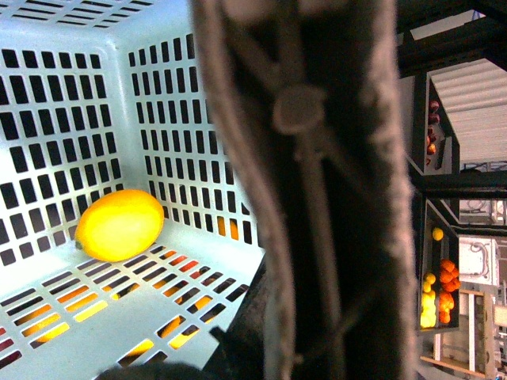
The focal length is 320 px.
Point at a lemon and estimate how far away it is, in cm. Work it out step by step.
Location: (120, 224)
Edge pixels: (90, 255), (150, 195)
Span in the image = √((150 − 90)² + (255 − 195)²) = 85 px
Actual span ≈ 7.9 cm
Depth = focal length × actual span / span in the image = 320 × 7.9 / 85 = 29.7 cm
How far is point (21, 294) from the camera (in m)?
0.26
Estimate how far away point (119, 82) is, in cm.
30.8
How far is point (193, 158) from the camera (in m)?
0.29
